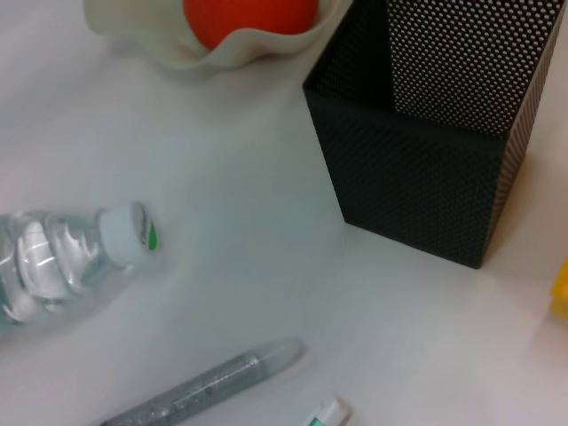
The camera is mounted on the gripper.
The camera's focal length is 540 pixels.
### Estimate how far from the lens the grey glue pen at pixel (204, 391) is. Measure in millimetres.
248 millimetres

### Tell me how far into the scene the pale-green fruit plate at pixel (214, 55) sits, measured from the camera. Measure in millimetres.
300 millimetres

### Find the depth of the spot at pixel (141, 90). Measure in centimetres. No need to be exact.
36 centimetres

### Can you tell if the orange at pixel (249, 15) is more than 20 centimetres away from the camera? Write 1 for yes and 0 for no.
1

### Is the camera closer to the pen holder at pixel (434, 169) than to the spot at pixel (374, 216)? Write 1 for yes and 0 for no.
1

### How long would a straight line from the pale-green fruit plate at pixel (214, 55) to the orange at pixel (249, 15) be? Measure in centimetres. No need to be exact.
3 centimetres

